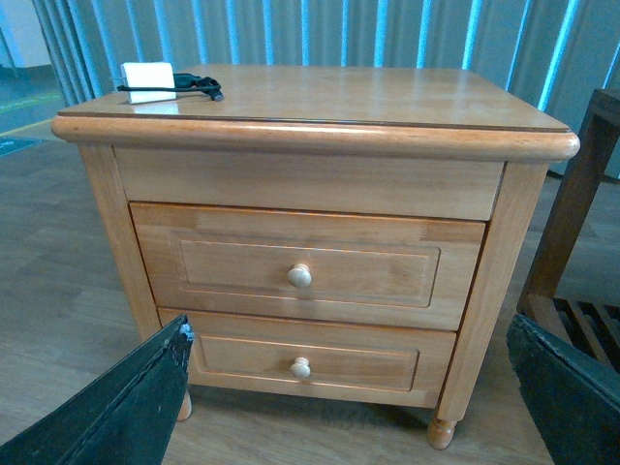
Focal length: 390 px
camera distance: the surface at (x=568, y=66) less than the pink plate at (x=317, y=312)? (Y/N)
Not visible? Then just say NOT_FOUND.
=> NOT_FOUND
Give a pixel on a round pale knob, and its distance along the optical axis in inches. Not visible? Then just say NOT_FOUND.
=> (x=298, y=276), 16.2 in
